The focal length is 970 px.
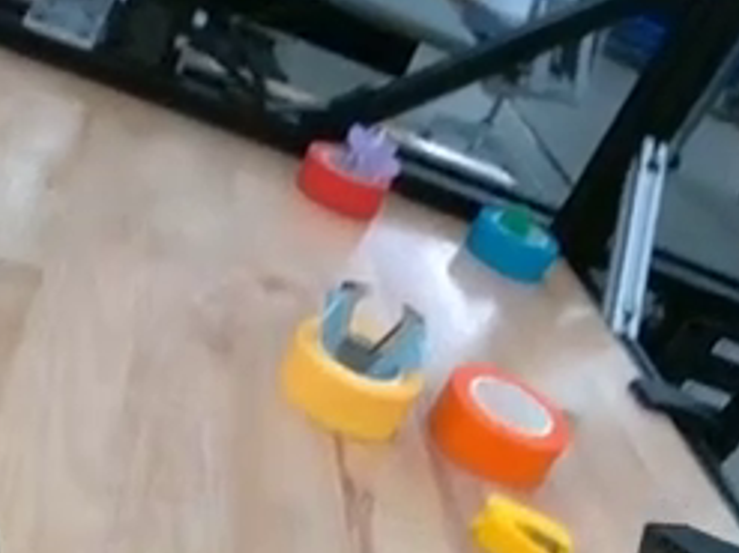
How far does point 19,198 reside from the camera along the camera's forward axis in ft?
1.578

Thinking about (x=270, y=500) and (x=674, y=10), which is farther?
(x=674, y=10)

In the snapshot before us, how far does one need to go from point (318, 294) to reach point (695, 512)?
0.224 metres

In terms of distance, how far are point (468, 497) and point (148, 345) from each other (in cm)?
15.5

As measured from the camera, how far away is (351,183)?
65.5 centimetres

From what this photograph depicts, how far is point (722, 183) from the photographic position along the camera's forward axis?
4.932 metres

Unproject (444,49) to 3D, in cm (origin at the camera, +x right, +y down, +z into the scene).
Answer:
(7.0, -22.9, 104.0)

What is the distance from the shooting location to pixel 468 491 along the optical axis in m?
0.432

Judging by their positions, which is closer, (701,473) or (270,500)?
(270,500)

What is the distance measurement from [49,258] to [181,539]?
0.592ft

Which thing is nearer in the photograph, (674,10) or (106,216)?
(106,216)

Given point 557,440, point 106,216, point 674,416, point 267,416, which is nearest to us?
point 267,416

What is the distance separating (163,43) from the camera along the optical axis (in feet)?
2.298

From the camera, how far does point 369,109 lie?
2.384 feet

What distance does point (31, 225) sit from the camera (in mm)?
461

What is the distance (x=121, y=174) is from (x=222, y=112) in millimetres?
159

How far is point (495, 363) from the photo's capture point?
1.851 ft

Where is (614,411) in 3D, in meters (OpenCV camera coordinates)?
(0.138, 0.079, 0.580)

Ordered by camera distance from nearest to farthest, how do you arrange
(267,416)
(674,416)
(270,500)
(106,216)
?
(270,500) < (267,416) < (106,216) < (674,416)

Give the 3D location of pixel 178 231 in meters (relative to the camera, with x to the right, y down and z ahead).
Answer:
(-0.106, -0.024, 0.527)

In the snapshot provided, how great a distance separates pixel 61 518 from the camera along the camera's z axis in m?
0.301

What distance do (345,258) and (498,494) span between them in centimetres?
20.7

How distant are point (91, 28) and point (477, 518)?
18.55 inches
